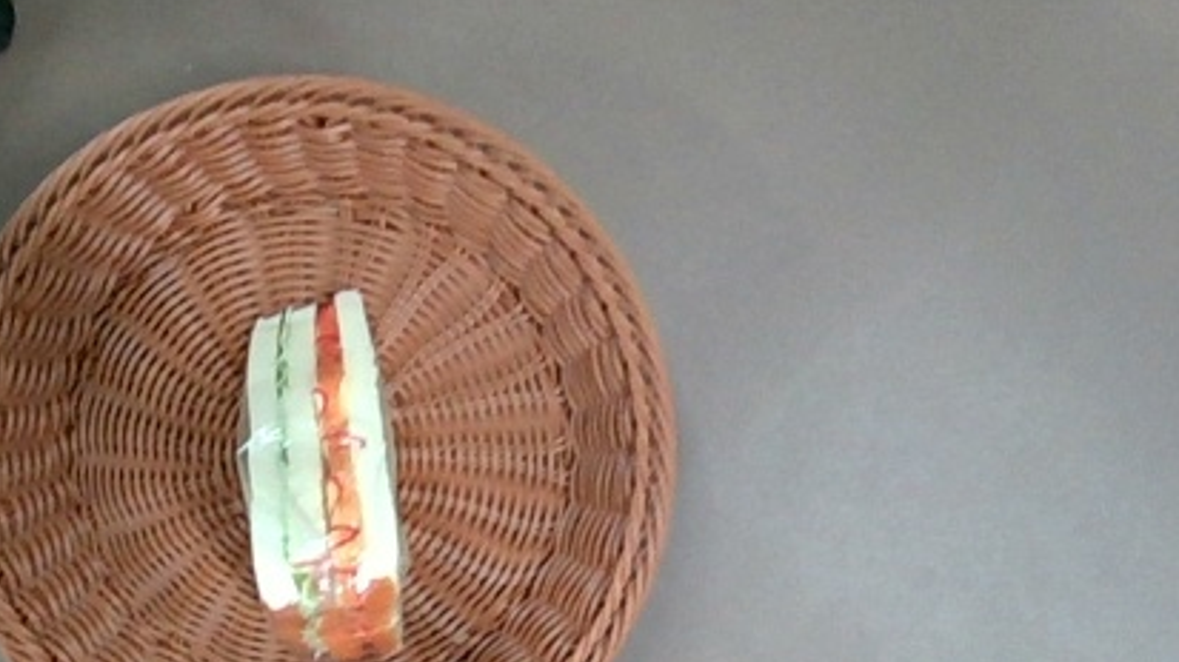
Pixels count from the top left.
- Which object, the sandwich or the basket @ (x=518, y=360), has the smaller real-world dimensions?
- The sandwich.
- In the image, going from the basket @ (x=518, y=360) to the sandwich, is the direction up or down?
- Down.
- Using the sandwich as the anchor, say whether the basket @ (x=518, y=360) is right or left of it in the image.
- Right.
